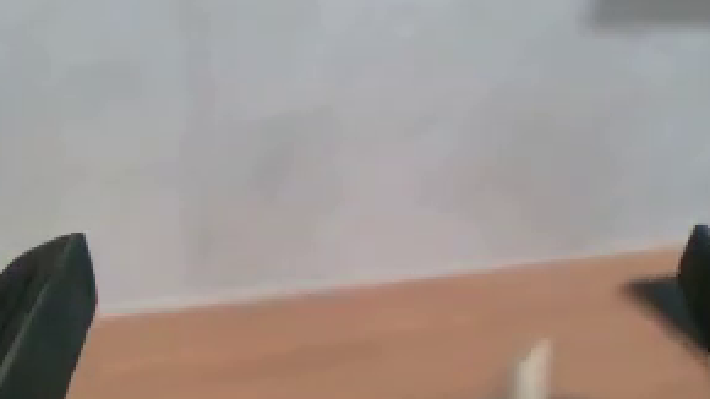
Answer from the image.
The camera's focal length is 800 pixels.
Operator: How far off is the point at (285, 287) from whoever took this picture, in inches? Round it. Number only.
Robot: 36
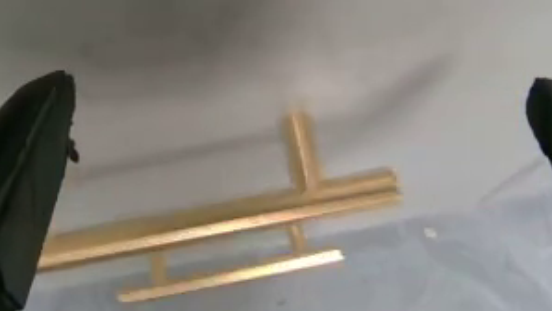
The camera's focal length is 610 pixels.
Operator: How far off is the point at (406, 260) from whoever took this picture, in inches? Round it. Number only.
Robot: 26
